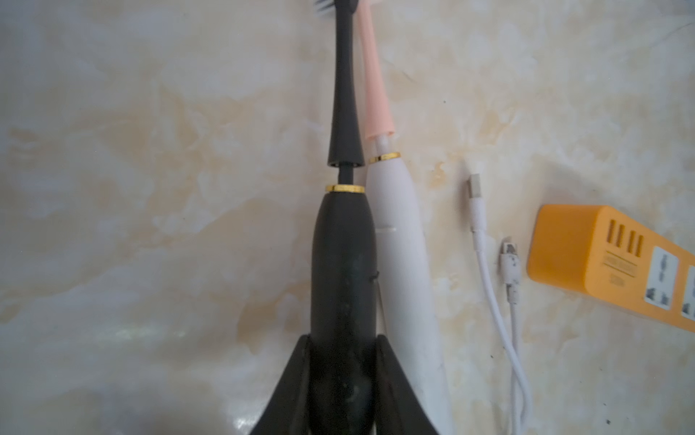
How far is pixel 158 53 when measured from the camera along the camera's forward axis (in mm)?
91

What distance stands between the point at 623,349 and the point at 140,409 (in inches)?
12.64

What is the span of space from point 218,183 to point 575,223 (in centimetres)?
19.0

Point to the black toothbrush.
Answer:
[344, 264]

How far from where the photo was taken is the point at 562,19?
0.17 meters

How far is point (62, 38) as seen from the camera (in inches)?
3.22

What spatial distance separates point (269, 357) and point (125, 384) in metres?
0.05

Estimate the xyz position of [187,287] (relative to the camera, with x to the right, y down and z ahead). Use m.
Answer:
(-0.061, 0.027, 0.095)

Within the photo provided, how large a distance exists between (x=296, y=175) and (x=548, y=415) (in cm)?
22.6

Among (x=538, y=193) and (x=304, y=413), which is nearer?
(x=304, y=413)

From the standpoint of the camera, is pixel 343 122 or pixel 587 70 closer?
pixel 343 122

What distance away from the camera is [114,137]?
0.09 m

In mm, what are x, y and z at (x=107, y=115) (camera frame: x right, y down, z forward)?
(-84, -32, 86)

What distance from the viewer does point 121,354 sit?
88 millimetres

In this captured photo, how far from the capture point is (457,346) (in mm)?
140

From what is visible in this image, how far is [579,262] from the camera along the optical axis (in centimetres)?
13.4

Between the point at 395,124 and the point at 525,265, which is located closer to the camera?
the point at 395,124

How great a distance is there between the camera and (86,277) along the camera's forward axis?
0.09 metres
